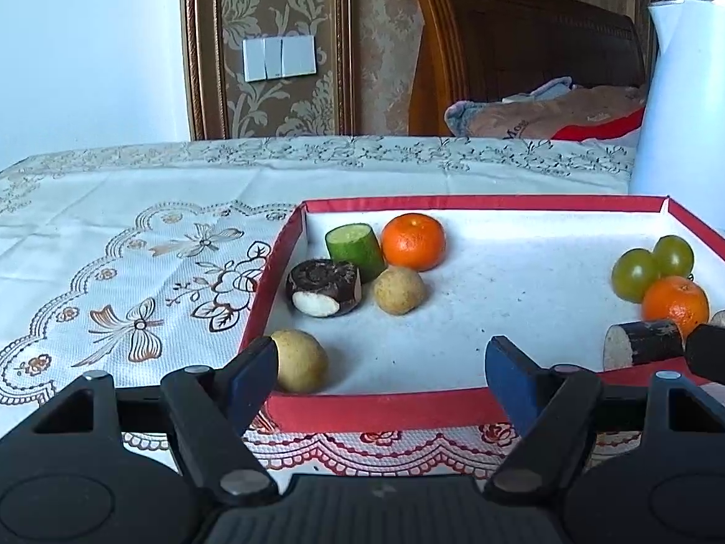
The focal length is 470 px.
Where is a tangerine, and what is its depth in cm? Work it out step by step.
Location: (412, 238)
Endpoints: (381, 242), (445, 242)
Apparent size = 445 − 381 = 64 px
Real size ≈ 4.3 cm
Distance from the camera = focal length × real size / apparent size = 470 × 4.3 / 64 = 31.6 cm
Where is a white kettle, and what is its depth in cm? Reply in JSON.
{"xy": [706, 151], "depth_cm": 35.8}
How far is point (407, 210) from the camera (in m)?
0.35
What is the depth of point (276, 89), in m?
0.97
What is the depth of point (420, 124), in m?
1.29
